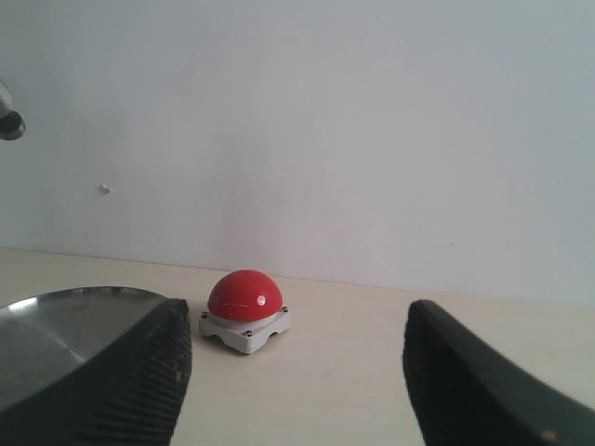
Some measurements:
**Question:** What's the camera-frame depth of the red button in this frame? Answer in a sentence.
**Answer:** Relative to the camera, the red button sits at a depth of 52.7 centimeters.

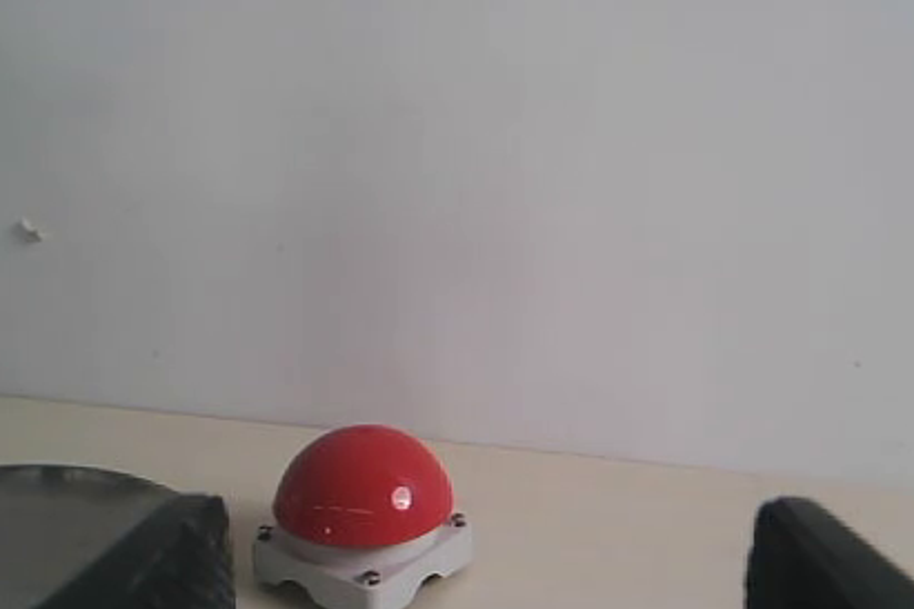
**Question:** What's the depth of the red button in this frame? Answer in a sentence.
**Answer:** Relative to the camera, the red button sits at a depth of 52.7 centimeters.

